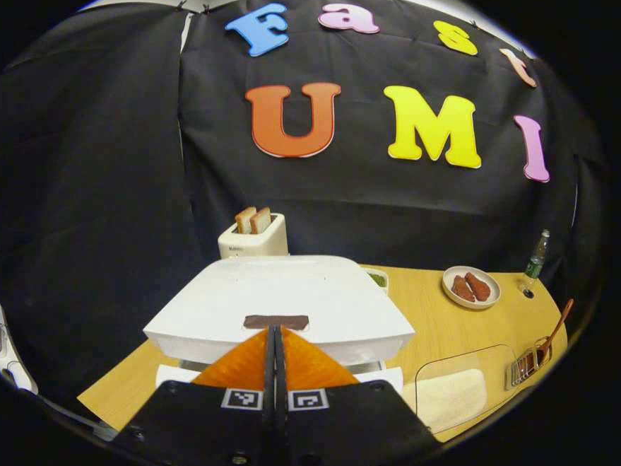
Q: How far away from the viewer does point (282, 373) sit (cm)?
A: The depth is 8.9 centimetres.
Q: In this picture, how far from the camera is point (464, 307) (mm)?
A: Approximately 460 millimetres.
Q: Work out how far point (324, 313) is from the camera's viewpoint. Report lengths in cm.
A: The depth is 18.9 centimetres.
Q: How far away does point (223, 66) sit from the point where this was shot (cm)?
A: The depth is 56.4 centimetres.
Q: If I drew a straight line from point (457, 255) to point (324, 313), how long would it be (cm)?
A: That's roughly 77.4 centimetres.
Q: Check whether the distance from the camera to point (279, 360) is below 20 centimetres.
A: Yes.
